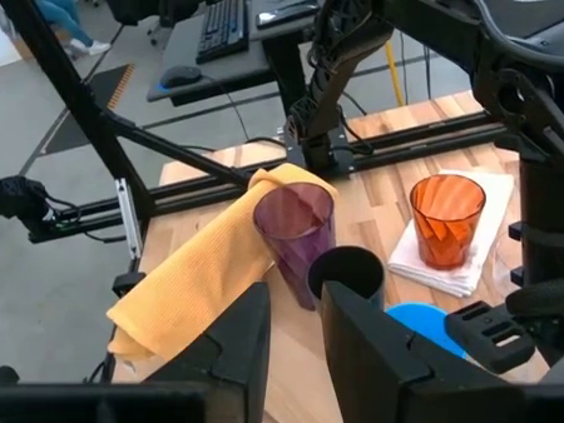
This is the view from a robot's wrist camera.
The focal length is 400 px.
The lateral offset of the black cup at x=347, y=264 from the gripper fingertips is 8.1cm to the right.
Projected onto the approach axis, the distance from the fingertips to the black cup at x=347, y=264 comes to 29.7cm.
The distance between the lens and the purple cup at x=295, y=208 is 51.8cm.
